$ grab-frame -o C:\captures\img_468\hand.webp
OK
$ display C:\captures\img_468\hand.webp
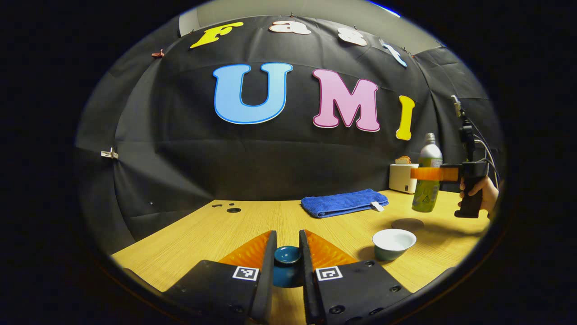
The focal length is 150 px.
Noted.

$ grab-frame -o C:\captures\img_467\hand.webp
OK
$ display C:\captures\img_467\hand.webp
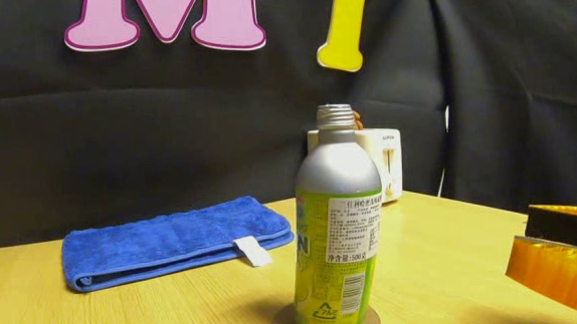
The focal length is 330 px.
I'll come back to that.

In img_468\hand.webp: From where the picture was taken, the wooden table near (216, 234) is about 28.0 cm away.
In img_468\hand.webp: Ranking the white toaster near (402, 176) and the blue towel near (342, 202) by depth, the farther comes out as the white toaster.
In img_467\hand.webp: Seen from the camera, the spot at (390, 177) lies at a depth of 63.4 cm.
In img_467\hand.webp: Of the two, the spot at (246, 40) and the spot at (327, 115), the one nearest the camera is the spot at (327, 115).
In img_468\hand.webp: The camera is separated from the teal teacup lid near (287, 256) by 9.7 cm.
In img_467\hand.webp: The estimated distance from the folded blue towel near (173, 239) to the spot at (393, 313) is 30.6 cm.
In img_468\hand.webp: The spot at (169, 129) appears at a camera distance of 44.8 cm.
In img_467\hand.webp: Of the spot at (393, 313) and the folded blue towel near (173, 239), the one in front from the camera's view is the spot at (393, 313).
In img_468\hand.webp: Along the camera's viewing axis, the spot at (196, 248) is 19.9 cm out.
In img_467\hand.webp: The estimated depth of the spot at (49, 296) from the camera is 25.5 cm.
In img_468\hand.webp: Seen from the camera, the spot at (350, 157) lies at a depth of 61.6 cm.
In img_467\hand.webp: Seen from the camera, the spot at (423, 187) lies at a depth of 78.1 cm.
